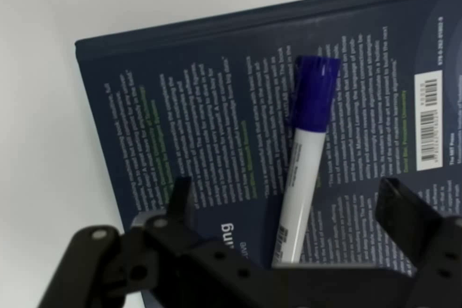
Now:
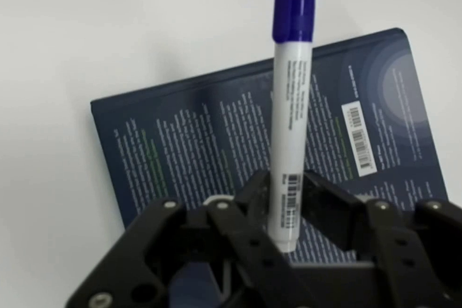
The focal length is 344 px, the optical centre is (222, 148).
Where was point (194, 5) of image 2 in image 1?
out of view
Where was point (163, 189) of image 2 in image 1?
[164, 163]
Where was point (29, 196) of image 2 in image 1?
[15, 144]
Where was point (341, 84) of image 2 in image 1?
[422, 44]
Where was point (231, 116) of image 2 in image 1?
[260, 78]
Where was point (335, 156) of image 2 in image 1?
[391, 142]
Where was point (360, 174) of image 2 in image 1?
[419, 168]
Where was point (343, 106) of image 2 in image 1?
[417, 77]
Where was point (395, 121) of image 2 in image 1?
out of view
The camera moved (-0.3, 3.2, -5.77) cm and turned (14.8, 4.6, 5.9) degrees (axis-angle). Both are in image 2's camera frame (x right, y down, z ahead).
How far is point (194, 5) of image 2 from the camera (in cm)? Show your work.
Same point in image 1: out of view, so can't triangulate
Estimated depth ≈ 28.4 cm
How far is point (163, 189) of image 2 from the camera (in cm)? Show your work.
Same point in image 1: (164, 163)
Lens distortion: small
With the camera's turn undone = (164, 163) rotated by (-14.8, -4.6, -5.9) degrees = (138, 264)
Parallax in y = 264 − 189 = 75 px
Pixels from centre = 264 − 148 = 116 px
Depth = (focal length × move down − pixels from centre × move ahead) / parallax = (344 × 3.2 − 116 × (-5.77)) / 75 = (1100.8 − (-669.32)) / 75 = 1770.12 / 75 = 23.6 cm
